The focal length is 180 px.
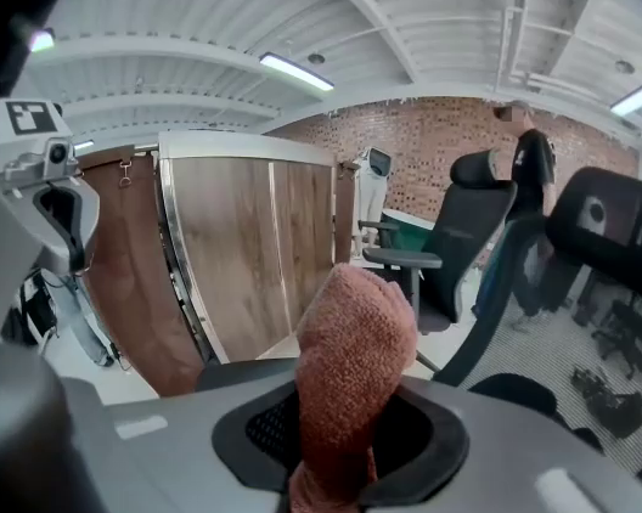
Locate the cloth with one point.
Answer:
(353, 356)

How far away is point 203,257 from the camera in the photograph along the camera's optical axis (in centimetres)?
55.6

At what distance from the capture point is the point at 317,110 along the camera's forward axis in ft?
10.809

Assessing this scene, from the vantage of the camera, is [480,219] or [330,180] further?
[330,180]

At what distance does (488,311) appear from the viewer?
241 mm

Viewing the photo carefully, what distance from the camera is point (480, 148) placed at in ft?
5.873

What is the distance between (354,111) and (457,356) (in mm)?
3844

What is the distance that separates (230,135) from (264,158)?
147 millimetres

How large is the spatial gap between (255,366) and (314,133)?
4.225m

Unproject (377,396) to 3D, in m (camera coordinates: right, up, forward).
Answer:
(0.021, -0.055, 0.058)

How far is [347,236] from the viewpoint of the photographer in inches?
47.27

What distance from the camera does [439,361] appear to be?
0.857m

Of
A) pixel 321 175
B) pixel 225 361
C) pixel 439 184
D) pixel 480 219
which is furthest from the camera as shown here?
pixel 439 184

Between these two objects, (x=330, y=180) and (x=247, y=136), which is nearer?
(x=247, y=136)

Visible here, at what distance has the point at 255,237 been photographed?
0.692m

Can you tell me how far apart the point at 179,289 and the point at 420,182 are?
2.996 m

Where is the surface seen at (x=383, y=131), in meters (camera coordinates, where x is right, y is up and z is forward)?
(0.957, 2.068, 2.639)

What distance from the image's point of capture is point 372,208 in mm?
2308
